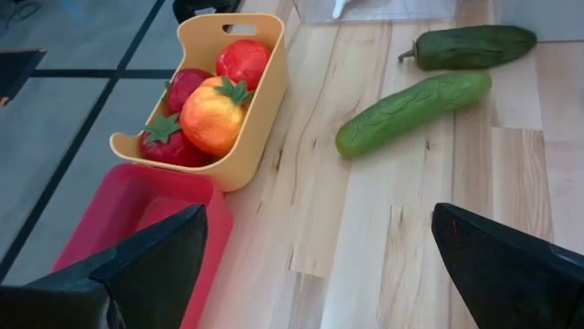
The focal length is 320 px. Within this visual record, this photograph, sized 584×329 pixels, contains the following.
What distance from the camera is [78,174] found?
1586 mm

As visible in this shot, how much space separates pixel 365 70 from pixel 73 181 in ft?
5.474

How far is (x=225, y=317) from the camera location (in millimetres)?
291

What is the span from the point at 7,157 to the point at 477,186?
2302 millimetres

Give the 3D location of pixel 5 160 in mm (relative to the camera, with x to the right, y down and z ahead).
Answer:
(-1594, -22, 1765)

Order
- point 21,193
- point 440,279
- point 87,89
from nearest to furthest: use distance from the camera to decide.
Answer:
point 440,279
point 21,193
point 87,89

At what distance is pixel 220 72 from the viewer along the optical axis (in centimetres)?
37.0

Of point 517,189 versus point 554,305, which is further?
point 517,189

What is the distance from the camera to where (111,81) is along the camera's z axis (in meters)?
1.889

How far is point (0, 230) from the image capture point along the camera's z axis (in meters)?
1.531

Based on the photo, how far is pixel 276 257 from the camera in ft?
1.010

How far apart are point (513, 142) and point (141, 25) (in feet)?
7.721

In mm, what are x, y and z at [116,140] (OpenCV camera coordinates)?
(-178, -24, 325)

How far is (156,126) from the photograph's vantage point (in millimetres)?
338

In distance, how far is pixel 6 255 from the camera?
1452 mm

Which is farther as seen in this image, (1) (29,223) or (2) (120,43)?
(2) (120,43)

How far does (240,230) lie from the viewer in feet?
1.084

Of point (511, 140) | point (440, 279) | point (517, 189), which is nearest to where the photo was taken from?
point (440, 279)

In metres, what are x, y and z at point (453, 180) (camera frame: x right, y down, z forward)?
(0.153, 0.015, 0.304)

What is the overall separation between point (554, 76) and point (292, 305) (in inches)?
13.87

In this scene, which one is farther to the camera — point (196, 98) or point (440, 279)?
point (196, 98)

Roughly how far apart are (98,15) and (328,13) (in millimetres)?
2521

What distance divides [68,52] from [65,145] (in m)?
0.865
